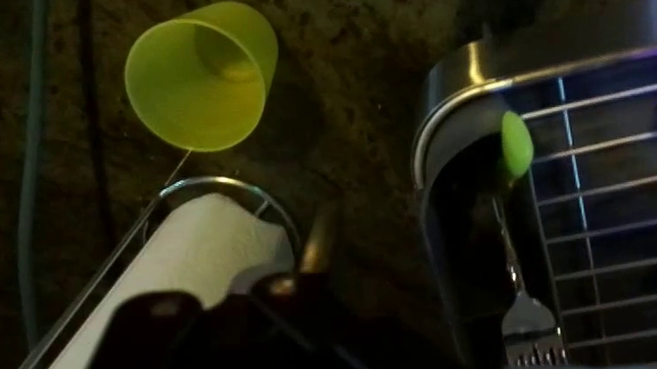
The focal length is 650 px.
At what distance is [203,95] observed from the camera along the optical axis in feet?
1.372

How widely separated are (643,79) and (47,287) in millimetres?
472

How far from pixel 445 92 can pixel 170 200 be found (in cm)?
25.8

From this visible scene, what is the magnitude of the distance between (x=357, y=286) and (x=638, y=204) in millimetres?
220

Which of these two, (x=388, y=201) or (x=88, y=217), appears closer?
(x=388, y=201)

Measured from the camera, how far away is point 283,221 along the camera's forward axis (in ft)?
1.617

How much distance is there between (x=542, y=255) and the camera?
0.982 feet

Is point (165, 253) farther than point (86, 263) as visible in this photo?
No

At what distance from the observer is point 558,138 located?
0.384 metres

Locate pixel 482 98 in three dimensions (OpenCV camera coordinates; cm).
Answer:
(7.3, -4.1, 30.3)

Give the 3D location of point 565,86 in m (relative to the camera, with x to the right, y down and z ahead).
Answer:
(0.137, -0.057, 0.365)

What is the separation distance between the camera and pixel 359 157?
0.461m

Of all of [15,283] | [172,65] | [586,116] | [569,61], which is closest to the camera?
[569,61]

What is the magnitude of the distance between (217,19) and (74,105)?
166 millimetres

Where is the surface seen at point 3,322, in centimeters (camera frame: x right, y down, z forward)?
(-26.9, 11.4, 58.2)

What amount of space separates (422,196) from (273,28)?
175 millimetres

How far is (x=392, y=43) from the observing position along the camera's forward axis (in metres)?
0.417

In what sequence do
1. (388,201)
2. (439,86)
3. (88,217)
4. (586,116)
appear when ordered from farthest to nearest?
1. (88,217)
2. (388,201)
3. (586,116)
4. (439,86)

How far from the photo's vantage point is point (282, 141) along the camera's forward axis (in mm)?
463

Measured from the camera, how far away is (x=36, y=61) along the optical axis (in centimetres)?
41.0

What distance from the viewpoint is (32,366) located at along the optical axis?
1.159 feet

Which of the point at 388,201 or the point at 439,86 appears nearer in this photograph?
the point at 439,86

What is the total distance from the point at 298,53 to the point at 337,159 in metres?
0.080
